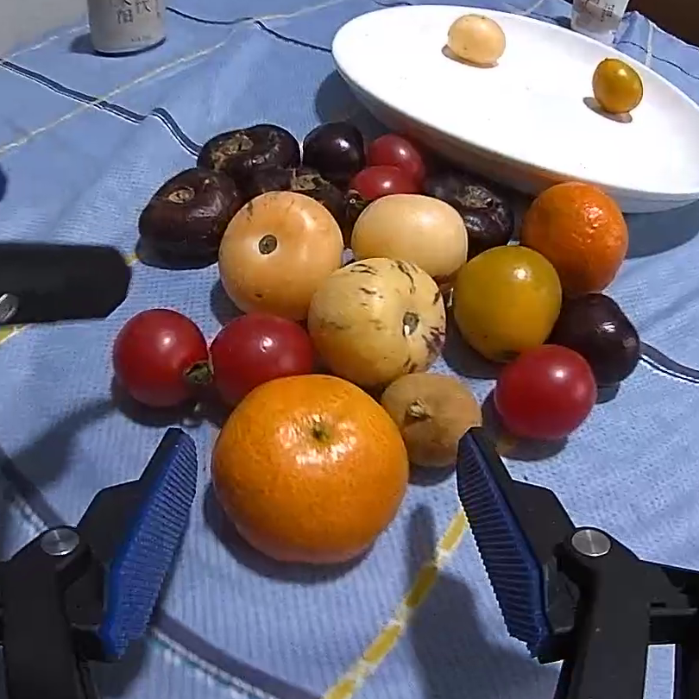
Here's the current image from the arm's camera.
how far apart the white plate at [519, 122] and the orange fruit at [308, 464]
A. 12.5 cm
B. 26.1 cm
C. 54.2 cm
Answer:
B
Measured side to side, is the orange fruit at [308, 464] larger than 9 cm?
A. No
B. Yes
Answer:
A
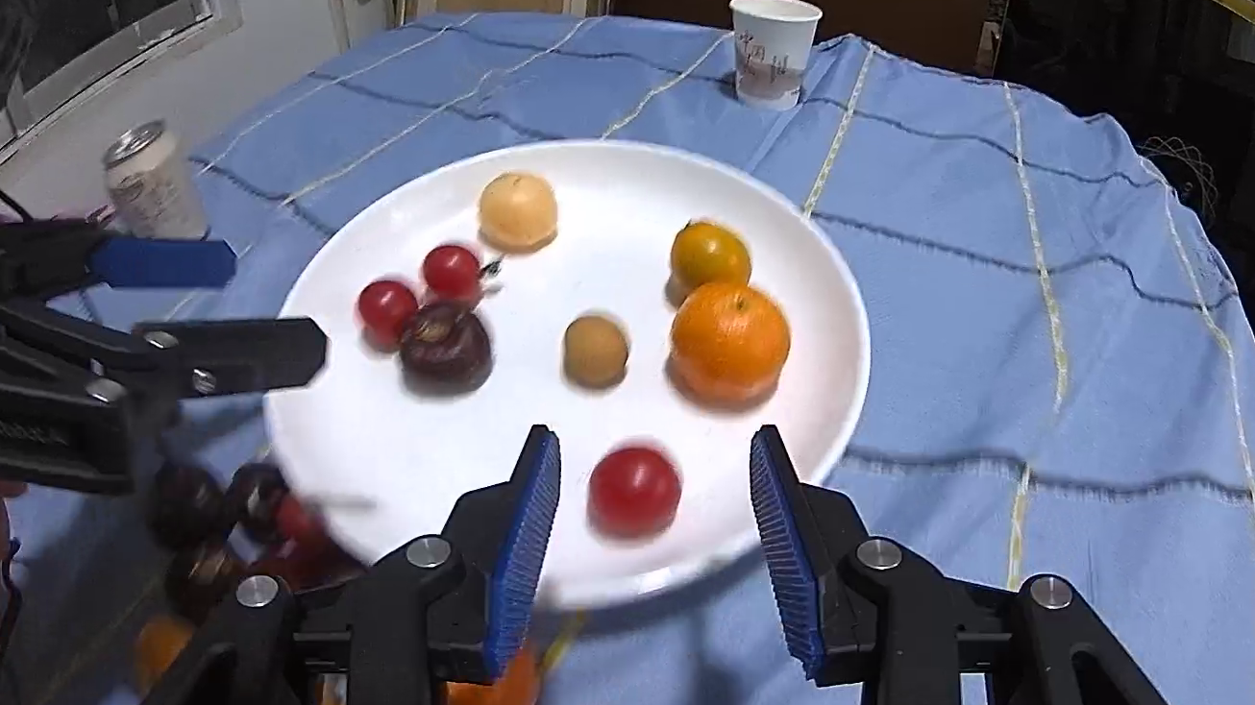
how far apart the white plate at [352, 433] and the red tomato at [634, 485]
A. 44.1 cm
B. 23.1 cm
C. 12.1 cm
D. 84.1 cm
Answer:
C
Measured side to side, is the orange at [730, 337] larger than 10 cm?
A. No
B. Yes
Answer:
A
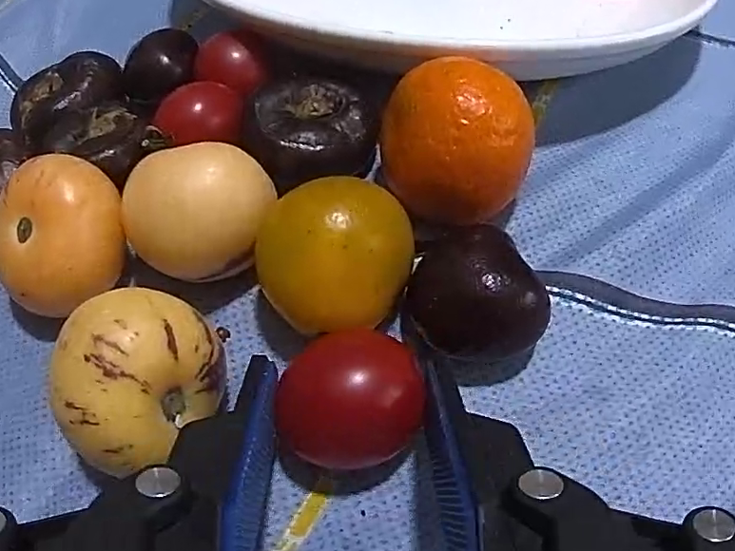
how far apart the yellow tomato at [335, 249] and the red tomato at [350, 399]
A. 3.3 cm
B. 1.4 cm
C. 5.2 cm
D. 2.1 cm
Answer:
A
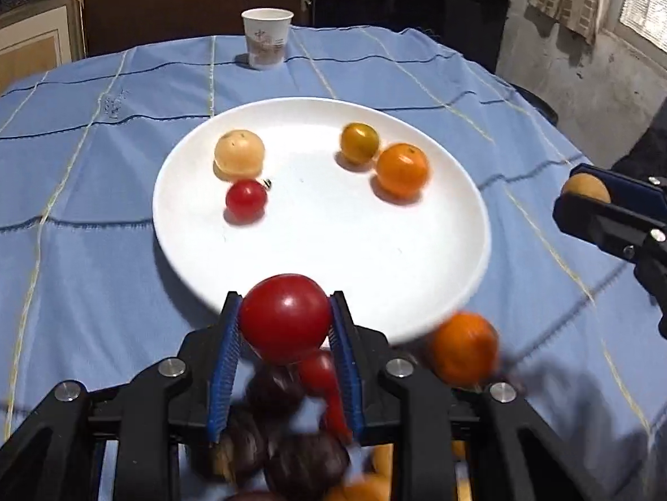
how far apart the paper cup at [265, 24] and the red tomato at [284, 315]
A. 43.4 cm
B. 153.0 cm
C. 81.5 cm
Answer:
A
